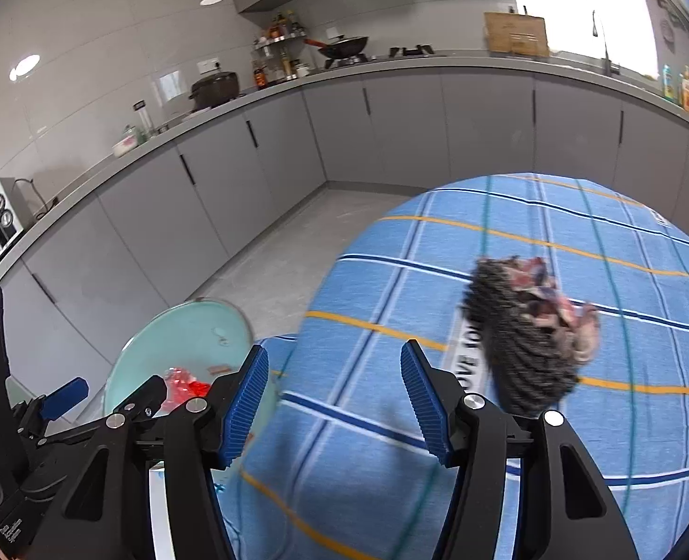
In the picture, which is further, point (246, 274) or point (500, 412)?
point (246, 274)

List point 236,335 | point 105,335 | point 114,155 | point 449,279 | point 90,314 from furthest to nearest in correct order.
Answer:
1. point 114,155
2. point 105,335
3. point 90,314
4. point 236,335
5. point 449,279

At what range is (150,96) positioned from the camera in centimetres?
114.2

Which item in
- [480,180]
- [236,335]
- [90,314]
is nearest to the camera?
[236,335]

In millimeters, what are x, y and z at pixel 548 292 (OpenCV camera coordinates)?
(150, 10, 175)

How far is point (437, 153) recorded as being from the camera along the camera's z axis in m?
1.302

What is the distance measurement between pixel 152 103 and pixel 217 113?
627mm

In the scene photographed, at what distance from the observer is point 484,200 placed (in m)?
0.332

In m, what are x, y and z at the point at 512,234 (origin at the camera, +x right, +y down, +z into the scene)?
(0.190, -0.051, 0.285)

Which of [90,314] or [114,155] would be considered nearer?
[90,314]

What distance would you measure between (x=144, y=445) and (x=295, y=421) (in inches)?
5.30

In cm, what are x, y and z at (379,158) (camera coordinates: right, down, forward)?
(20.3, -67.7, 151.4)

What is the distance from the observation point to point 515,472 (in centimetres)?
12.5

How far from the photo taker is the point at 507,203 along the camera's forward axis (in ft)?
1.057

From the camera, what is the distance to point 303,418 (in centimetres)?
18.2

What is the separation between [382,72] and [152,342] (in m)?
1.422

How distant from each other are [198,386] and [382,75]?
1439 millimetres

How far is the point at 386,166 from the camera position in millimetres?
1527

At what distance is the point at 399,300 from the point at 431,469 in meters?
0.143

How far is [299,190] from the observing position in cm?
164.6

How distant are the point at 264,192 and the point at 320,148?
509 millimetres

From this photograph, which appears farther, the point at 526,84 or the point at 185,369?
the point at 526,84

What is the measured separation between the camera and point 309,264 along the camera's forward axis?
1.358m
